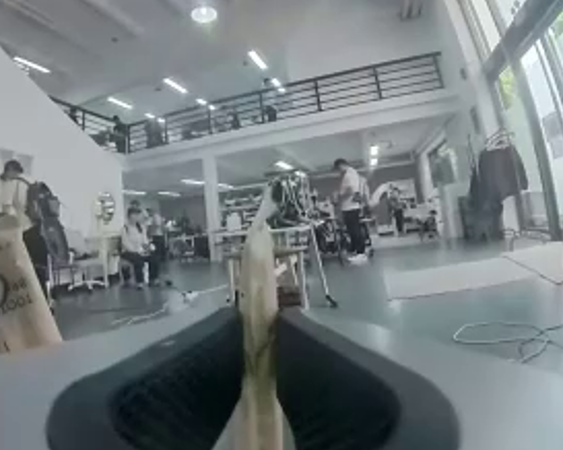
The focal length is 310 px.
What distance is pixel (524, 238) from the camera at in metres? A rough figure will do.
Approx. 3.7 m.

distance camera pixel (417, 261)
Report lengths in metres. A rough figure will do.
Approx. 3.9 m.

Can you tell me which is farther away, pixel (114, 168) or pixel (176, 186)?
Pixel (176, 186).

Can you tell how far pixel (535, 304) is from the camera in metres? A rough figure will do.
Approx. 1.8 m.

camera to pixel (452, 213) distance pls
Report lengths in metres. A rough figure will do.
Approx. 5.2 m.

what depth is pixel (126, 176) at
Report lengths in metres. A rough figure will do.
Approx. 7.1 m.

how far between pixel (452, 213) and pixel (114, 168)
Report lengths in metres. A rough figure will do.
Approx. 6.1 m.

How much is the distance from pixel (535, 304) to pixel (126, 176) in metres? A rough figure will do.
Approx. 7.8 m.

